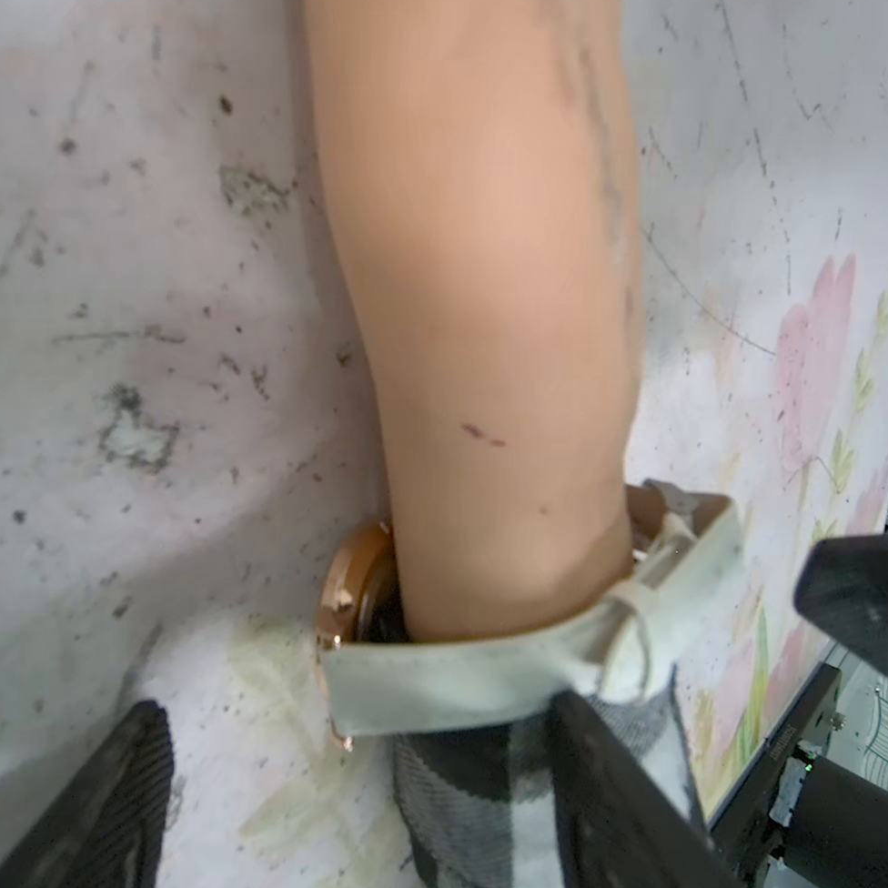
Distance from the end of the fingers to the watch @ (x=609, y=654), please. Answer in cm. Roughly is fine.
4 centimeters.
